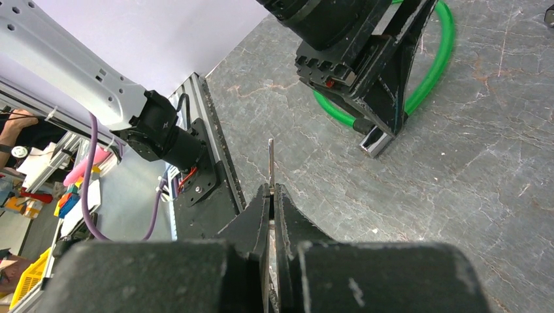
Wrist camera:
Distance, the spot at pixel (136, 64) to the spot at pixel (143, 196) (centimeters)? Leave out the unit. 32.3
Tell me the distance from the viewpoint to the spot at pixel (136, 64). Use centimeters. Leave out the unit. 67.0
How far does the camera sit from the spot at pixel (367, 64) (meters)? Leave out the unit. 0.201
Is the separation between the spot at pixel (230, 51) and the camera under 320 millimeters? No.
